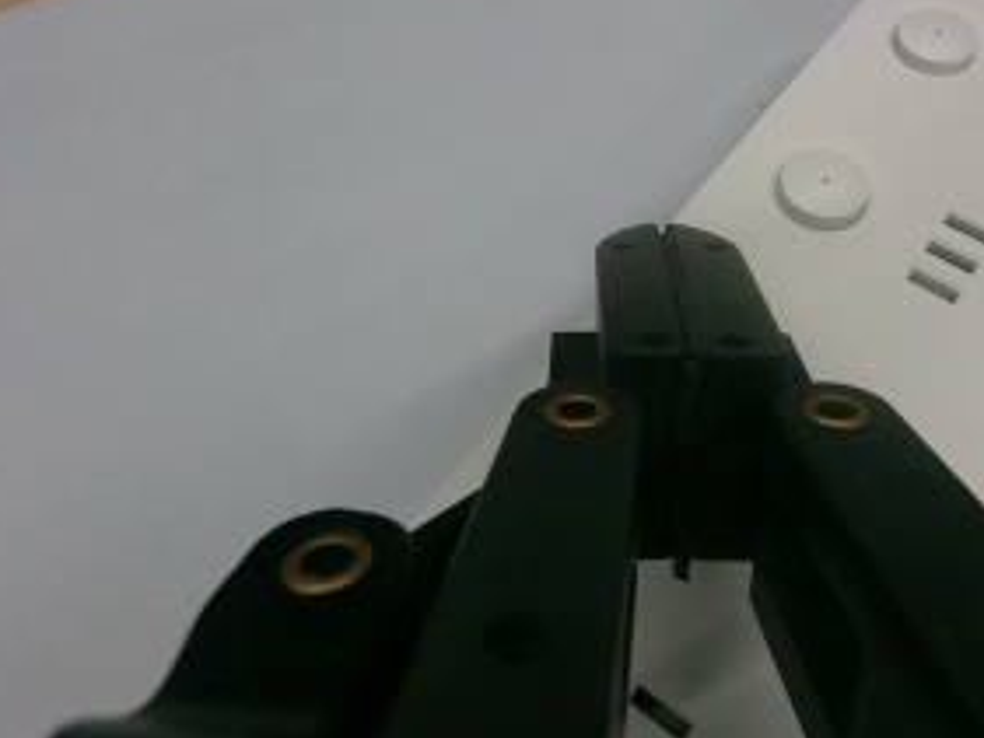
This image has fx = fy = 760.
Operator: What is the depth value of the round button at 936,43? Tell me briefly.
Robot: 13.5 cm.
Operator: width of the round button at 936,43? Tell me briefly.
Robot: 1.5 cm
